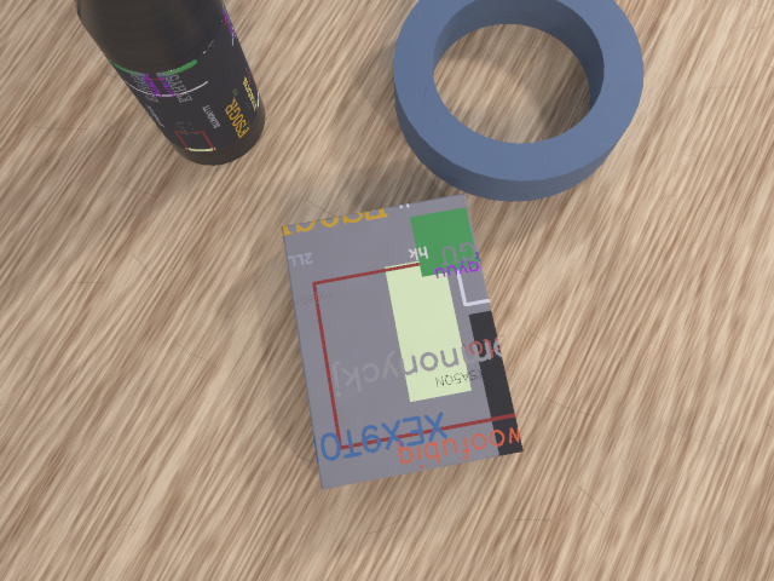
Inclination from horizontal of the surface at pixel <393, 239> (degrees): 0
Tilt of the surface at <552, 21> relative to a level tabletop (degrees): 90
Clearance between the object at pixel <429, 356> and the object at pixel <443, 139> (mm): 10
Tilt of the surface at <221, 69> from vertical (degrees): 0
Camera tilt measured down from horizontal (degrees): 76
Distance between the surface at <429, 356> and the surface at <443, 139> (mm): 94
